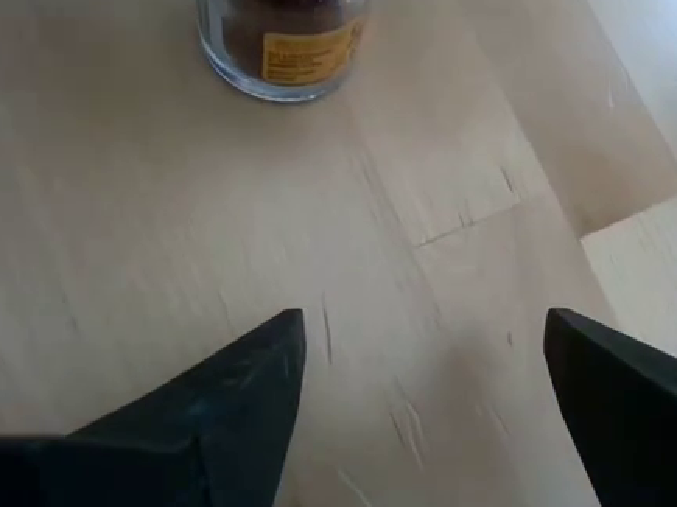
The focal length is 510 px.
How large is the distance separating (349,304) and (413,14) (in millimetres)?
91

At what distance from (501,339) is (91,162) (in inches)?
4.37

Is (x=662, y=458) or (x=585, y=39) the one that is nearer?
(x=662, y=458)

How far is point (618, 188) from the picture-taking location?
143mm

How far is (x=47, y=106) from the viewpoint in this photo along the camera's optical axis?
0.130m

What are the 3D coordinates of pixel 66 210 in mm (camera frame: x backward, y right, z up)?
(-124, -63, 10)

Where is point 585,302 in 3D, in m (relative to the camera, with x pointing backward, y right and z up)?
(-0.132, 0.068, -0.013)

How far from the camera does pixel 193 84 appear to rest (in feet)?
0.447

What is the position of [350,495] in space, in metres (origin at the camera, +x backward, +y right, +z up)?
(-0.113, 0.003, -0.054)

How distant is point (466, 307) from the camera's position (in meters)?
0.128

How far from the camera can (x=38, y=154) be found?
0.127 m

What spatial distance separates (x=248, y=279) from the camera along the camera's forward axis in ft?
0.407

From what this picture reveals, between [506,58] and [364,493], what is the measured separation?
5.08 inches

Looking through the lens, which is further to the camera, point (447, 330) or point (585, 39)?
point (585, 39)

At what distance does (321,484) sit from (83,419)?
0.174 ft

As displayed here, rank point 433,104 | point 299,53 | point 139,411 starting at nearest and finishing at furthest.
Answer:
point 139,411, point 299,53, point 433,104

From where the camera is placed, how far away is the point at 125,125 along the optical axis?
131 millimetres

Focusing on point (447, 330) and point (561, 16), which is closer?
point (447, 330)

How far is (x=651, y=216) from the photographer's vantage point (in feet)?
0.463

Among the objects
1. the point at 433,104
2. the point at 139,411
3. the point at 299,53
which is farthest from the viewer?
the point at 433,104

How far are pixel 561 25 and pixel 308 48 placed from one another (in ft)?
0.308

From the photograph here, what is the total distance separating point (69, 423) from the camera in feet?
0.368

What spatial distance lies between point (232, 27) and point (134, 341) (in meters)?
0.074
